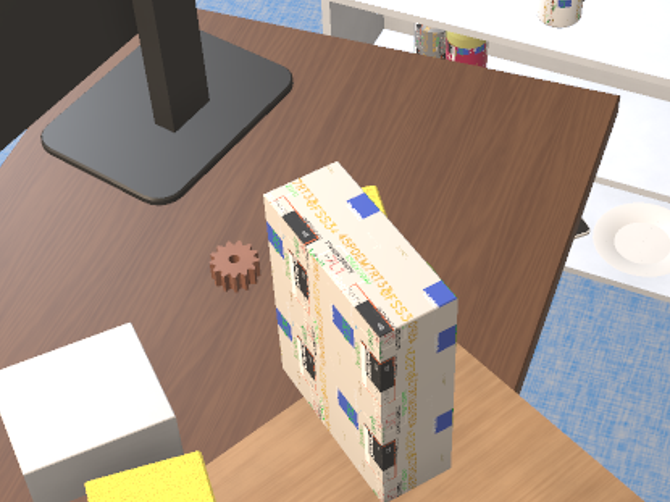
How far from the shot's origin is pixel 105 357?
1.144m

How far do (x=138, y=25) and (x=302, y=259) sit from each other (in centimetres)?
38.3

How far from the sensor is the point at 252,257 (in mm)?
1259

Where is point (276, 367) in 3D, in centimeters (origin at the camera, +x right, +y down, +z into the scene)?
(-4.9, 9.8, 120.2)

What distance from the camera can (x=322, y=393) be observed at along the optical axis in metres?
1.124

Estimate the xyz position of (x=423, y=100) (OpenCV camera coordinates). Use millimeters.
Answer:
(88, -148, 1416)

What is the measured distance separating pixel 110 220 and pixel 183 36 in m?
0.183

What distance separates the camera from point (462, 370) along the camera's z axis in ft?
3.902

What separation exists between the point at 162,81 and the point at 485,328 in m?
0.386

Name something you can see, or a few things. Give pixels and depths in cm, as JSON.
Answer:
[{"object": "gear", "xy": [234, 267], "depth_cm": 125.2}, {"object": "box", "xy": [84, 415], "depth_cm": 110.7}]

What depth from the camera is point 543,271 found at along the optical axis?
4.137 ft

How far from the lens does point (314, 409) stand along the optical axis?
116.5 cm

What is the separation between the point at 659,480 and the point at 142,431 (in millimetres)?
1219

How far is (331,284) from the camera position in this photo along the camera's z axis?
990mm

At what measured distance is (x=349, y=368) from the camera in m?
1.035
